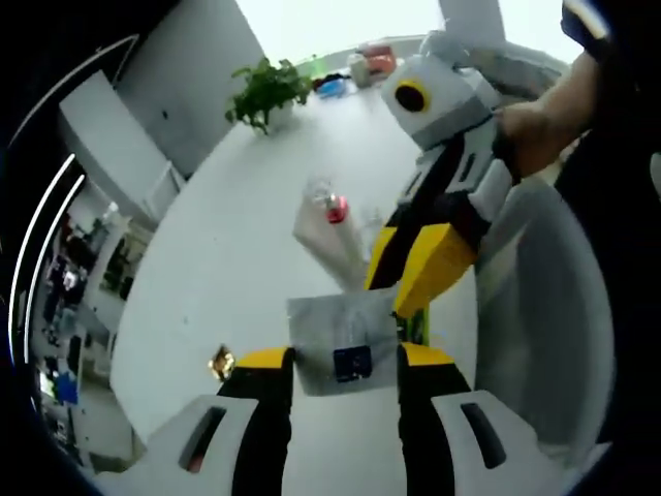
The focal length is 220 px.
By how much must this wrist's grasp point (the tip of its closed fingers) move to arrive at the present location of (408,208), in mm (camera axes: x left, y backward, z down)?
(-53, -21, -77)

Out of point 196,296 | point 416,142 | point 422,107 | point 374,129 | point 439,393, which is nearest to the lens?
point 439,393

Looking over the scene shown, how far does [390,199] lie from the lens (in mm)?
422

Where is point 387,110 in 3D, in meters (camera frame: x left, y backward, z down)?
(-0.185, -0.657, -0.487)

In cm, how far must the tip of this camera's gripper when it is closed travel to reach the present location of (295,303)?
2.7

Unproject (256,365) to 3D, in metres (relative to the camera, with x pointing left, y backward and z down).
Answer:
(0.036, -0.085, 0.054)

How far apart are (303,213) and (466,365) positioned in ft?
0.931

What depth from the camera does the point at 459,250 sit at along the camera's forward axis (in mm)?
98

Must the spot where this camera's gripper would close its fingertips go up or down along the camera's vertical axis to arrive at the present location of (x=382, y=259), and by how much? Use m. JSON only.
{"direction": "up", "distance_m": 0.042}

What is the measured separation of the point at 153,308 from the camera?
51.2cm

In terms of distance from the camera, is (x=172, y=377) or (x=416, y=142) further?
(x=172, y=377)

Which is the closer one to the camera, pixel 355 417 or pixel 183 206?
pixel 355 417

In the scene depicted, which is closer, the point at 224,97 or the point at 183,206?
the point at 183,206

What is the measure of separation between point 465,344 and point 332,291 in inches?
8.88

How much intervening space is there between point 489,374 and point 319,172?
0.565m

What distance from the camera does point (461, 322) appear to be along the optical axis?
10.31 inches

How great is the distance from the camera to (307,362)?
0.118m

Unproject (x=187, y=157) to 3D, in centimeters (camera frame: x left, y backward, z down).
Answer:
(230.8, -264.2, -139.5)

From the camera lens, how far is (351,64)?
77.6 centimetres

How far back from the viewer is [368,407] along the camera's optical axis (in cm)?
24.1

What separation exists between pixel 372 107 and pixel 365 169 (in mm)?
397

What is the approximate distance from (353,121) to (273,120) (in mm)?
359

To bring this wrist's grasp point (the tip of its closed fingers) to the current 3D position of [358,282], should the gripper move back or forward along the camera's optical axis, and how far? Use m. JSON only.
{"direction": "forward", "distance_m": 0.198}

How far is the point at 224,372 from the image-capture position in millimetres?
331

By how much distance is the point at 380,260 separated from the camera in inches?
5.57

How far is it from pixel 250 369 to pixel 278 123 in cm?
95.5

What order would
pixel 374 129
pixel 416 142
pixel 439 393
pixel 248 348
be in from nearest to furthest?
pixel 439 393
pixel 416 142
pixel 248 348
pixel 374 129
